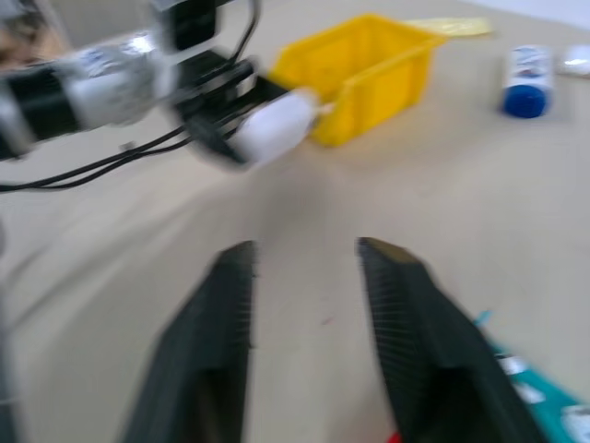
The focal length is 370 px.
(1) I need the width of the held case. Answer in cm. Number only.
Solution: 3.2
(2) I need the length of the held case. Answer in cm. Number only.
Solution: 6.1
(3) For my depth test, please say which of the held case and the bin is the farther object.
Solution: bin
